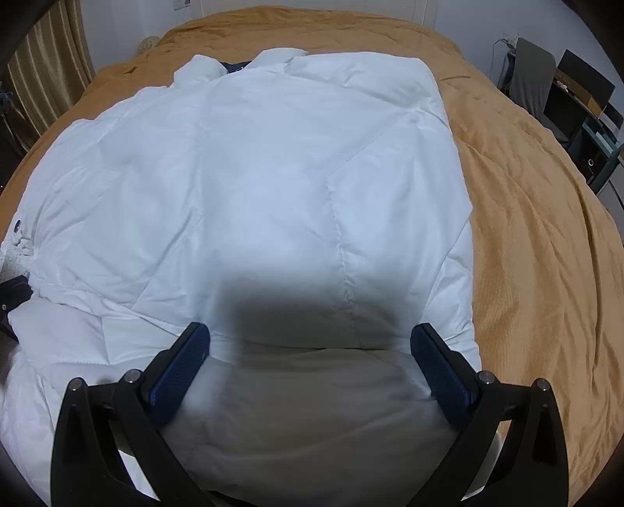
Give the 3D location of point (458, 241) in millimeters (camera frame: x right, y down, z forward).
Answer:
(84, -9, 115)

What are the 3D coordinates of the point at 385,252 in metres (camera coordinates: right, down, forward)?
(0.038, -0.003, 0.113)

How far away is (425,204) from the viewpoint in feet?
0.383

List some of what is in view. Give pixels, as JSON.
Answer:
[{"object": "orange-brown quilt", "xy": [538, 218]}]

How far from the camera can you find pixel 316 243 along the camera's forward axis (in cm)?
11.5

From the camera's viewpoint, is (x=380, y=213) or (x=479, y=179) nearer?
(x=380, y=213)

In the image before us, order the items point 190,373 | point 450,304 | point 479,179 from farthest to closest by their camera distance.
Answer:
point 479,179
point 450,304
point 190,373

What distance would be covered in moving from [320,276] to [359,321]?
30 millimetres

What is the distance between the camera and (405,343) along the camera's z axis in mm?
112

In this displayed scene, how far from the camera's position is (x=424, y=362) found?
87mm

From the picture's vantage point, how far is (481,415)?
0.040 meters

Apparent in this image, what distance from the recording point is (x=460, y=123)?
226mm

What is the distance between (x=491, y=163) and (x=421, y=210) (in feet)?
0.536

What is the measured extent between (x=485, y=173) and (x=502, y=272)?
0.355 ft

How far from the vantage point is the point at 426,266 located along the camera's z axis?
0.367ft

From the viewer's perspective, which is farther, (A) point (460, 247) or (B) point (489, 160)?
(B) point (489, 160)

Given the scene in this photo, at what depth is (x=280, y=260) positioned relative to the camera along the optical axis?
0.380 ft

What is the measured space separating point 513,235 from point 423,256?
0.107 meters
